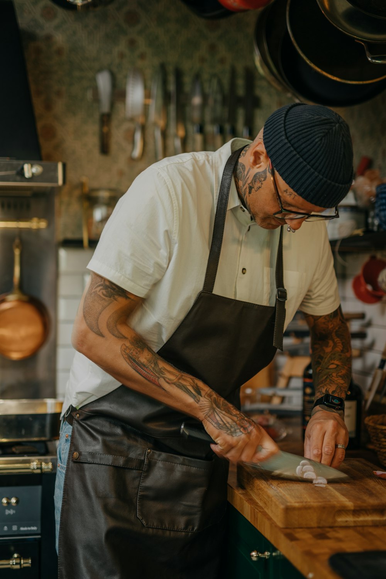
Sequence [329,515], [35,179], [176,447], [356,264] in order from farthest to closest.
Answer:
1. [356,264]
2. [35,179]
3. [176,447]
4. [329,515]

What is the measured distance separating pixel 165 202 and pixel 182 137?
176cm

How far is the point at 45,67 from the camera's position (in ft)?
9.51

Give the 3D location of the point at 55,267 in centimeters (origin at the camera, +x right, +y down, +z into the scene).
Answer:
(-68, -11, 283)

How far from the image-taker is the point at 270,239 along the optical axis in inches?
61.4

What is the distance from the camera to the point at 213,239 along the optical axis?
1437 mm

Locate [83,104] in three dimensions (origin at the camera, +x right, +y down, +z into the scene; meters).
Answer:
(-0.56, -0.96, 2.95)

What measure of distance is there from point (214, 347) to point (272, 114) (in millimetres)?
586

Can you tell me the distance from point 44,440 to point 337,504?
1262 mm

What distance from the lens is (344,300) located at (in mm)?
2857

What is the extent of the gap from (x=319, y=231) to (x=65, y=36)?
196 cm

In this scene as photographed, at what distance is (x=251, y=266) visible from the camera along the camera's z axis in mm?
1509

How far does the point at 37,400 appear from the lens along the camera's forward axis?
7.82 feet

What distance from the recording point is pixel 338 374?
1686 millimetres

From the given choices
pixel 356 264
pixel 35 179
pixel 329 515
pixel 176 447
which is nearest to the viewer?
pixel 329 515

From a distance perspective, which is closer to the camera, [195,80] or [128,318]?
[128,318]

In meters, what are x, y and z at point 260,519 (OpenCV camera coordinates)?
(0.16, 0.53, 1.32)

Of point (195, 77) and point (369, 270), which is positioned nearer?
point (369, 270)

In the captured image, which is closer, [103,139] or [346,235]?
[346,235]

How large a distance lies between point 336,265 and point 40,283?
1476mm

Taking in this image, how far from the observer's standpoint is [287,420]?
245 centimetres

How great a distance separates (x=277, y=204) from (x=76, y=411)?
0.75 m

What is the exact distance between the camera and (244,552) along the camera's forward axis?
1476mm
